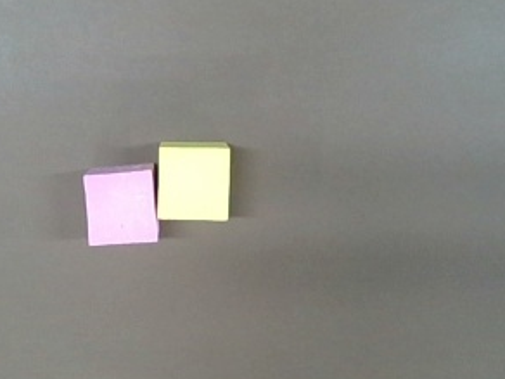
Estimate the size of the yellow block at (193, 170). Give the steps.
Real size: about 6.5 cm
Endpoints: (193, 142), (193, 218)
Apparent size = 218 - 142 = 76 px
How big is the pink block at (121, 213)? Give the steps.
Real size: about 6.5 cm
Endpoints: (117, 166), (124, 242)
Apparent size = sqrt((124 - 117)^2 + (242 - 166)^2) = 76 px
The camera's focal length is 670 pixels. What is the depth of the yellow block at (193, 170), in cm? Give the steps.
Depth = focal length * real size / apparent size = 670 * 6.5 / 76 = 57.3 cm
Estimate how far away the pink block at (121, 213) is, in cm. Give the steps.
Depth = focal length * real size / apparent size = 670 * 6.5 / 76 = 57.3 cm
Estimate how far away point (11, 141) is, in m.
0.63
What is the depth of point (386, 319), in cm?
64.3
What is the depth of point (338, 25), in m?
0.61
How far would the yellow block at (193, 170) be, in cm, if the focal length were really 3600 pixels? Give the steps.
Depth = focal length * real size / apparent size = 3600 * 6.5 / 76 = 307.9 cm
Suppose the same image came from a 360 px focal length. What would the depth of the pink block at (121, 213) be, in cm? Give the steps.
Depth = focal length * real size / apparent size = 360 * 6.5 / 76 = 30.8 cm
